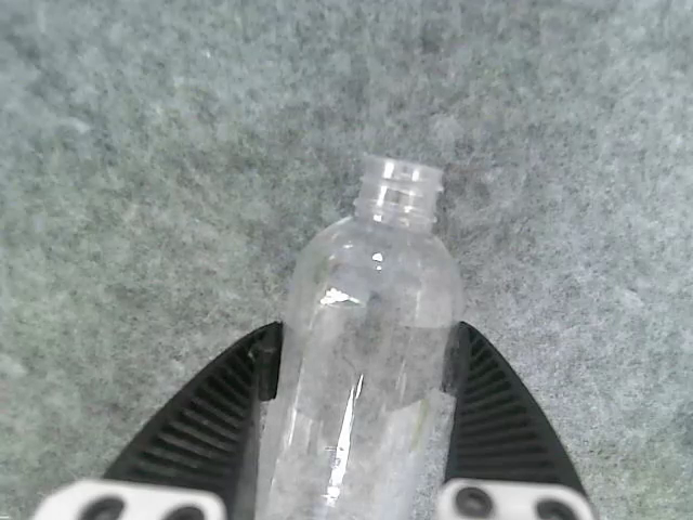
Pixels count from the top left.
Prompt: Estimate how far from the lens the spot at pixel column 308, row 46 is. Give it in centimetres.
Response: It's roughly 12.5 centimetres from the lens.

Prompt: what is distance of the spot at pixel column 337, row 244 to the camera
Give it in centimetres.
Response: Maybe 13.5 centimetres.

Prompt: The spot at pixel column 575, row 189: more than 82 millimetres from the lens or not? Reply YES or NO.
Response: YES

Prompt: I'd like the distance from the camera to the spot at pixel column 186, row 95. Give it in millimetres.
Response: Roughly 124 millimetres.

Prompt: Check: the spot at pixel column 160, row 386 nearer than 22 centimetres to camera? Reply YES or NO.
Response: YES

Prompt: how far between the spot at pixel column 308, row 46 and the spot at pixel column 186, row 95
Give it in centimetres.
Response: Estimated: 3.3 centimetres.

